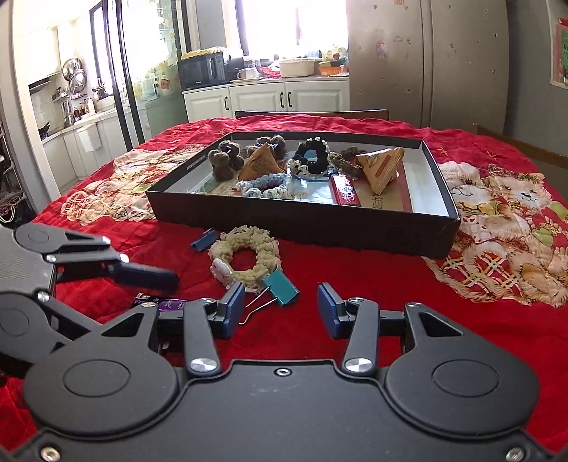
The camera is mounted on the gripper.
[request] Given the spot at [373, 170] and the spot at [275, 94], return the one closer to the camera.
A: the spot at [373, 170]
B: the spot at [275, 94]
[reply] A
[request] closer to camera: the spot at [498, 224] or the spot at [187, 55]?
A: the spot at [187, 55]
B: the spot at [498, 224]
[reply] B
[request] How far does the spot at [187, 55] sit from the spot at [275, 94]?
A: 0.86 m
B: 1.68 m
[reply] A
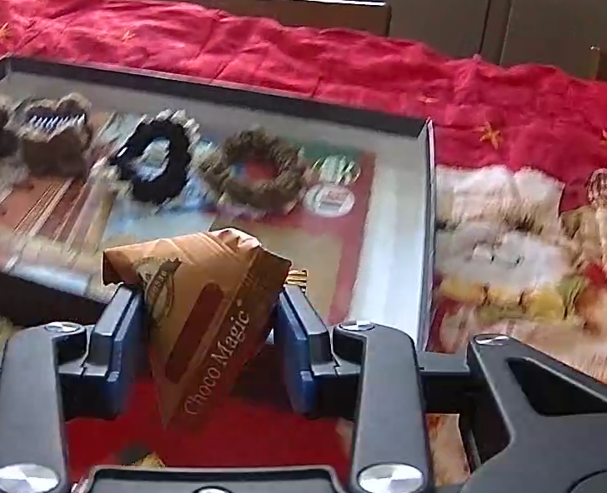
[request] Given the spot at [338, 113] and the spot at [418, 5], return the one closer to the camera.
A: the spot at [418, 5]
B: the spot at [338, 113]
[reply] B
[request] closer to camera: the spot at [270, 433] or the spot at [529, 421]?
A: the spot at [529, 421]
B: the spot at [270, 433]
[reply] A
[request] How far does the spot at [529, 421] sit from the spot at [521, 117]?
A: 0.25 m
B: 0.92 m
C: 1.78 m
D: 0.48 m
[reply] D
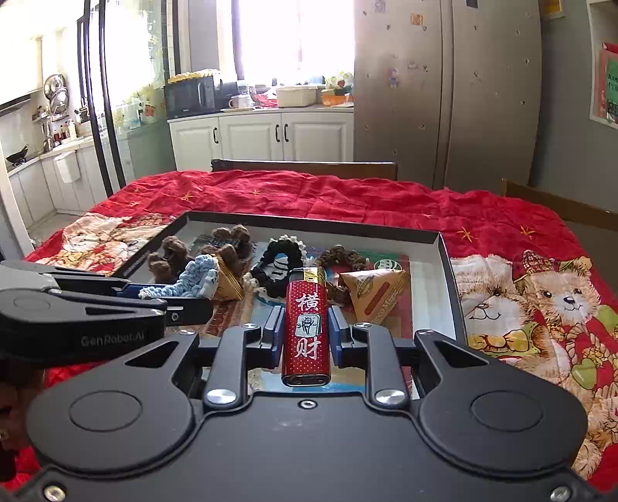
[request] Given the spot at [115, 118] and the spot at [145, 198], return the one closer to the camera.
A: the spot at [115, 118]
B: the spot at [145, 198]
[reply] B
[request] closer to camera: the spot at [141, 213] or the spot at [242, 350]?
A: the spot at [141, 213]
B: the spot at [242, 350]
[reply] B
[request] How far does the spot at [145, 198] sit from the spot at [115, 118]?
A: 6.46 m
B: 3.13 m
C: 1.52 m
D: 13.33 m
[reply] C
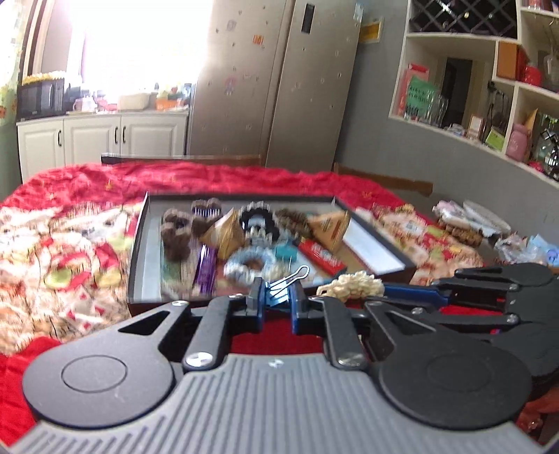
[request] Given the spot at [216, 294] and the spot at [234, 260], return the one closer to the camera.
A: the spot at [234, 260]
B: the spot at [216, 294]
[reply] B
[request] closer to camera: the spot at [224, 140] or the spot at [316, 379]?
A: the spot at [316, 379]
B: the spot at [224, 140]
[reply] A
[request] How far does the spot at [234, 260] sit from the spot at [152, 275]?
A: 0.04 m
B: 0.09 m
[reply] B
